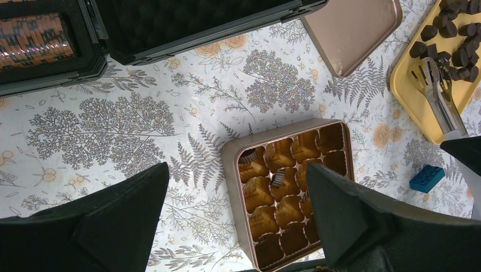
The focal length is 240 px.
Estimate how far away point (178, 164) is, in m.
0.326
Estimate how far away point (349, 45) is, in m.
0.406
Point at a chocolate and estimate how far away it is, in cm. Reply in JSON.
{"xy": [430, 31], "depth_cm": 46.0}
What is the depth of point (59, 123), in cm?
27.0
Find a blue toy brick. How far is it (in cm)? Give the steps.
Pixel: (423, 182)
Endpoints: (415, 190), (438, 167)
Apparent size = sqrt((438 - 415)**2 + (190 - 167)**2) = 33 px
Physical size ~ 6.9 cm
Distance from the camera = focal length * physical size / apparent size = 240 * 6.9 / 33 = 50.2 cm
